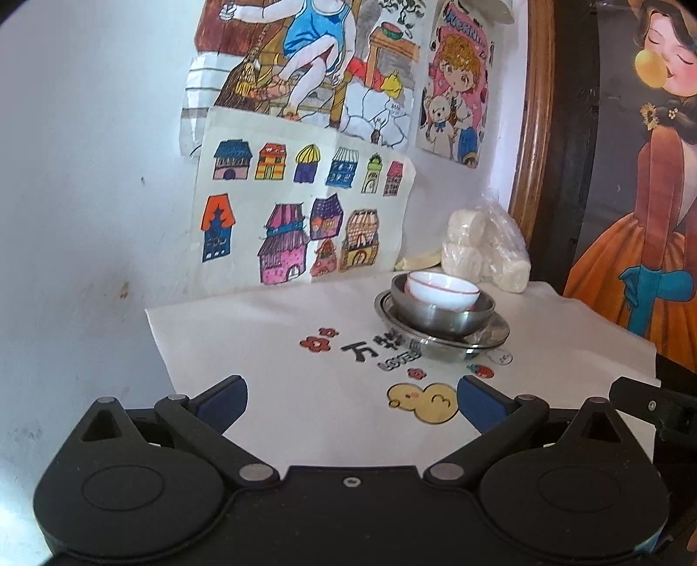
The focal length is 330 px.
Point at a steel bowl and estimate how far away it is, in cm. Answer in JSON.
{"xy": [441, 323], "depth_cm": 32.9}
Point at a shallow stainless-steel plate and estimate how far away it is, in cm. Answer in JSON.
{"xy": [463, 348], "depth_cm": 30.9}
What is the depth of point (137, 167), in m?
0.262
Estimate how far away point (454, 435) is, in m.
0.234
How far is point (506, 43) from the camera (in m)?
0.584
